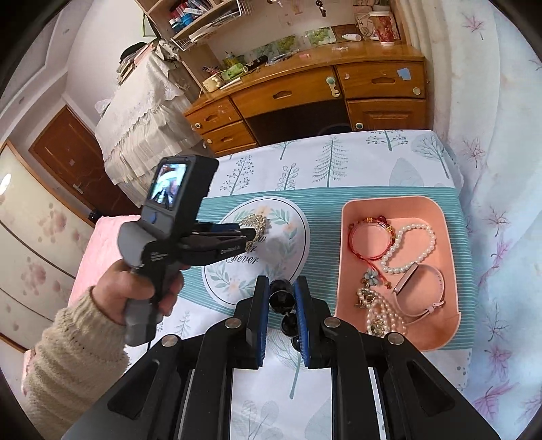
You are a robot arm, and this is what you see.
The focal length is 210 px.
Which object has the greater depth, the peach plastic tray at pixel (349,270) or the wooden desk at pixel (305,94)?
wooden desk
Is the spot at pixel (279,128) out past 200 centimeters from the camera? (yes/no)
No.
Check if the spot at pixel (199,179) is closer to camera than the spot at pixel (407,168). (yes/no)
Yes.
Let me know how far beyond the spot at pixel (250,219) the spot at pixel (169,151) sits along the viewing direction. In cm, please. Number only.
73.3
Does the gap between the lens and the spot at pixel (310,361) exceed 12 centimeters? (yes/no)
No.
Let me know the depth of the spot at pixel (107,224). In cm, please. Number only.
119.0
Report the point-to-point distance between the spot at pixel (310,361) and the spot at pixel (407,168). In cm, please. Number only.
34.1
